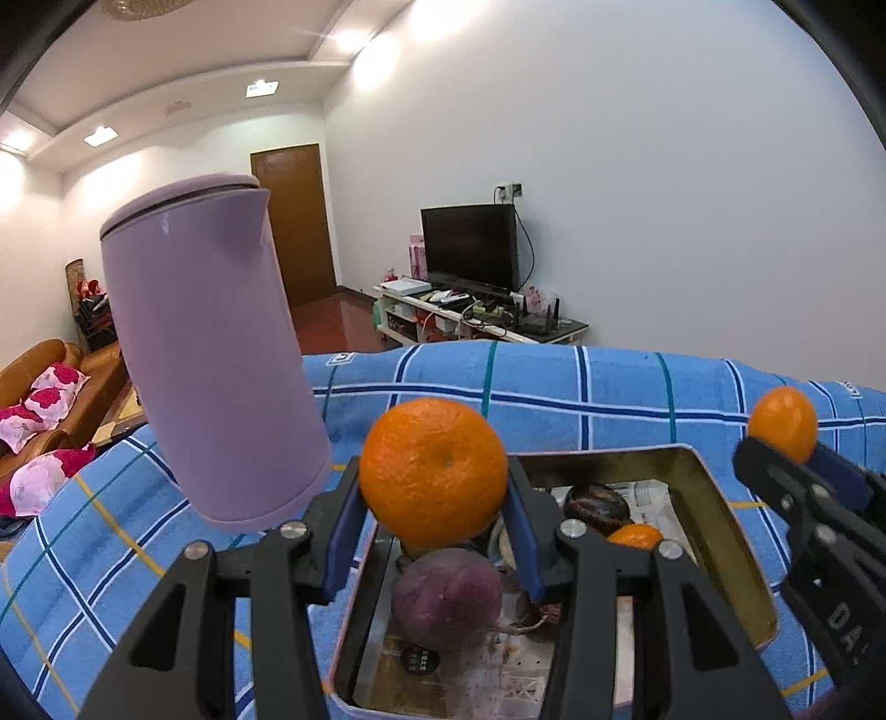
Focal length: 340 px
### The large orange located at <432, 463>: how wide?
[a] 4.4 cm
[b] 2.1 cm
[a] 4.4 cm

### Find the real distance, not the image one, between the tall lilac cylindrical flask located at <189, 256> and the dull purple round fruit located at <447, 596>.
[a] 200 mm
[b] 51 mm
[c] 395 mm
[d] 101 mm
[a] 200 mm

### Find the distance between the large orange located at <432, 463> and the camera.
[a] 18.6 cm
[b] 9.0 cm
[b] 9.0 cm

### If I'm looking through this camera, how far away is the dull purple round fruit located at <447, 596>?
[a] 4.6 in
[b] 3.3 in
[a] 4.6 in

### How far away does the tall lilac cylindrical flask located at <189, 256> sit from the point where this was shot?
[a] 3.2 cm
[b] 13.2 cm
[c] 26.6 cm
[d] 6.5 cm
[b] 13.2 cm

